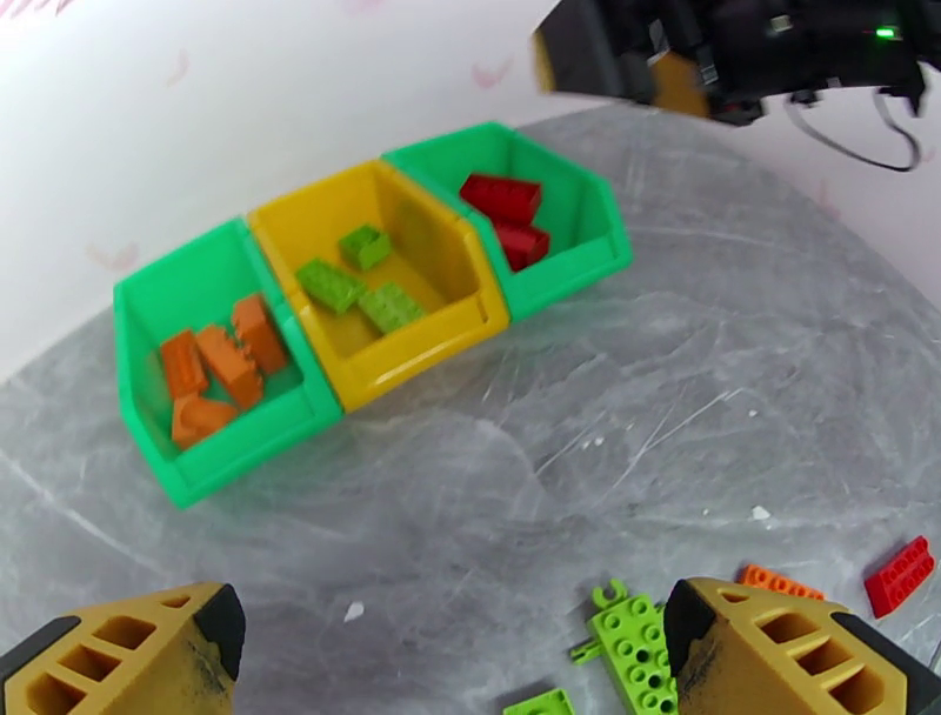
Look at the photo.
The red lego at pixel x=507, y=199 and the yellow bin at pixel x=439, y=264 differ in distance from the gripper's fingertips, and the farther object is the red lego.
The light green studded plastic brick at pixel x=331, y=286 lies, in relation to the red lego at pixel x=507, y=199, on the left side of it in the image.
